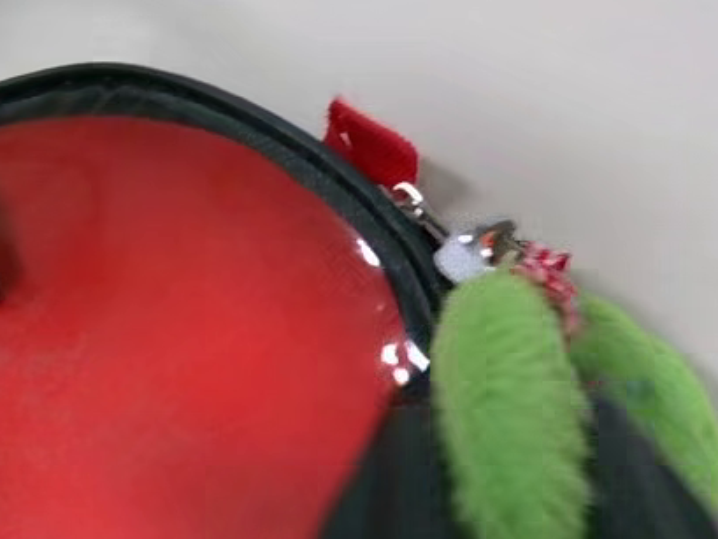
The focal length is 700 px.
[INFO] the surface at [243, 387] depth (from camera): 0.109 m
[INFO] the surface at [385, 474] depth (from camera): 0.067 m
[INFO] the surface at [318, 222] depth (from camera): 0.119 m
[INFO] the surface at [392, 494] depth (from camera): 0.065 m
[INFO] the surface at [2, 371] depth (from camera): 0.119 m
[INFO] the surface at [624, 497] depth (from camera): 0.061 m
